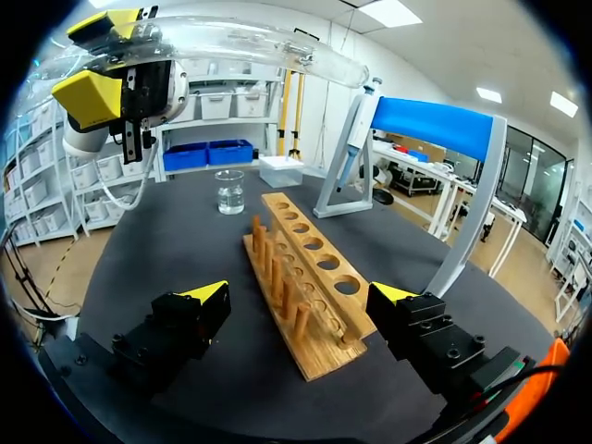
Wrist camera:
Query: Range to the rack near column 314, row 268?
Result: About 6 in.
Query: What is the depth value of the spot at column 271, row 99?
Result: About 74 in.
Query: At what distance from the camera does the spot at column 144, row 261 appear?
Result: About 10 in.
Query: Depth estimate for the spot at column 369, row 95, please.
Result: About 11 in.
